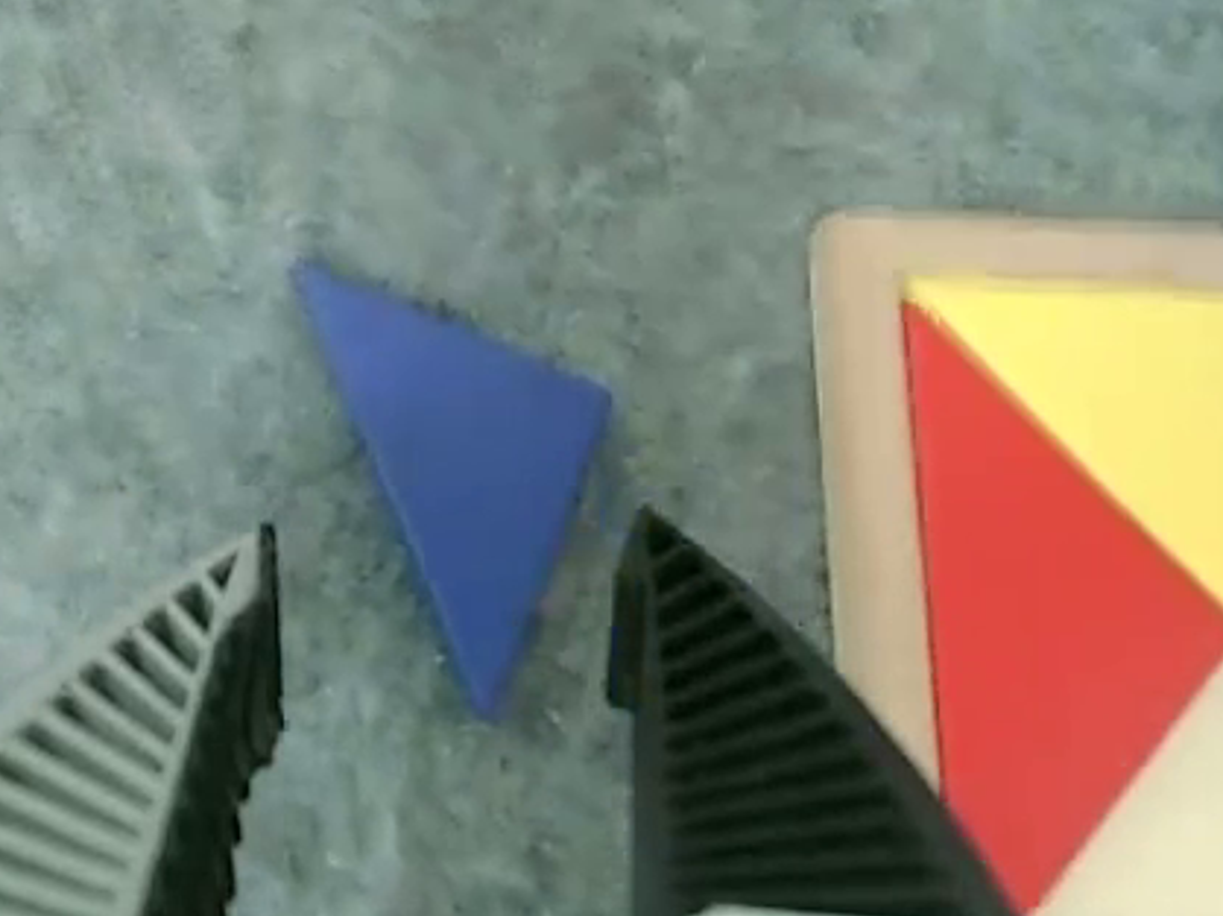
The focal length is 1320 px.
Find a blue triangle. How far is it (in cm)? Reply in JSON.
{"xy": [466, 458], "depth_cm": 17.7}
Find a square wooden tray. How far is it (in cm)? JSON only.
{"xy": [855, 507], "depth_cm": 19.0}
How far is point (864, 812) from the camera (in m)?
0.09
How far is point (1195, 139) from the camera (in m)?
0.22
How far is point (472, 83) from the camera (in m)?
0.20
